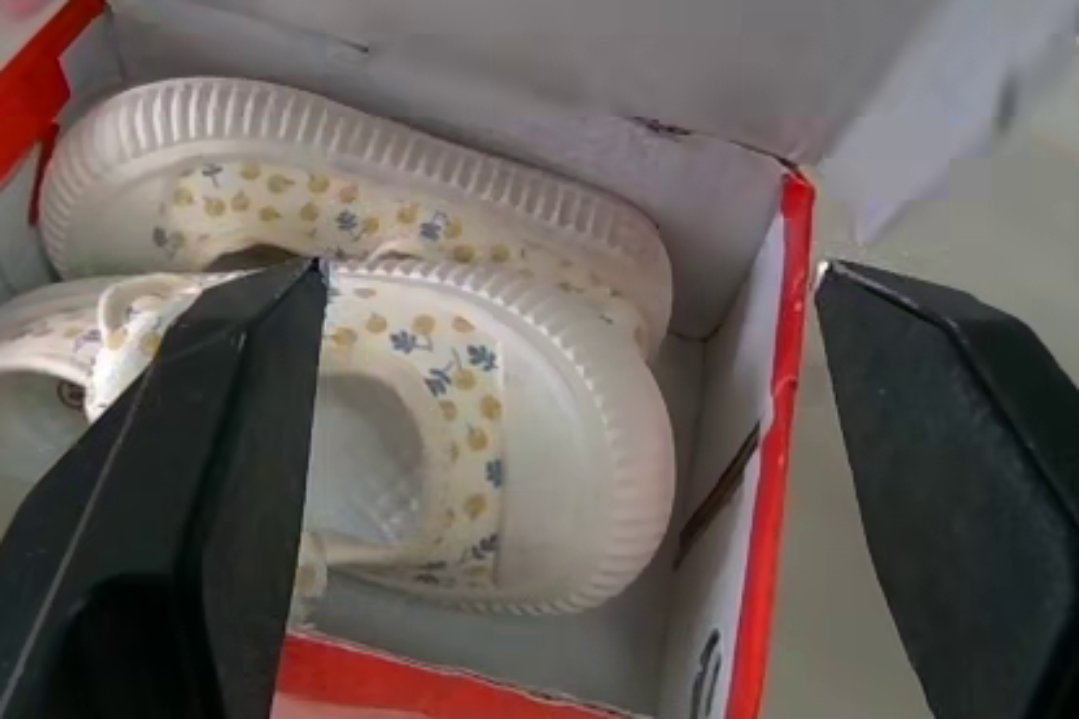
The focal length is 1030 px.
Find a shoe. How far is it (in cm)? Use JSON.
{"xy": [185, 175], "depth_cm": 19.5}
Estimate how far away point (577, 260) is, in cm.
20.6
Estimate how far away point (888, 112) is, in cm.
18.2
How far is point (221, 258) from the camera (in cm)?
19.9
